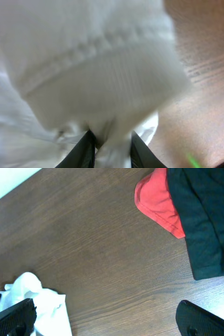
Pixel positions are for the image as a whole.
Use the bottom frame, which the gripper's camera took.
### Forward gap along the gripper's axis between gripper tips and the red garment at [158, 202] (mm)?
271 millimeters

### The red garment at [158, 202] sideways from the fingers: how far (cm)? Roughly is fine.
Right by 11 centimeters

